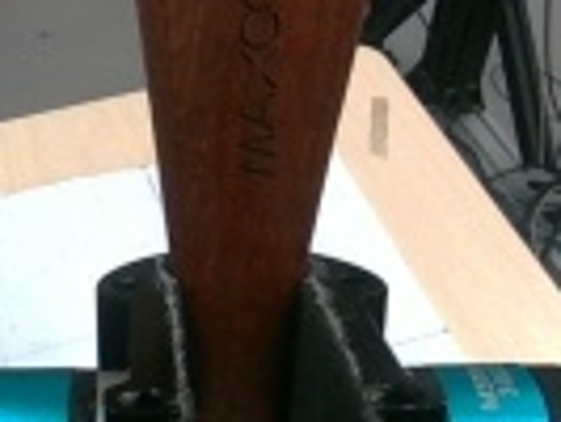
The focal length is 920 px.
Prompt: depth of point <482, 204>
Response: roughly 65cm

Prompt: How far back from the lens is point <554, 90>?
Response: roughly 170cm

Prompt: What's the distance to point <69, 94> from the camera position?
Response: roughly 162cm

Prompt: How far away does point <482, 128> sit from the point where this was shot?
Response: roughly 159cm

Prompt: Which has the larger depth value, point <99, 86> or point <542, 335>?
Response: point <99, 86>

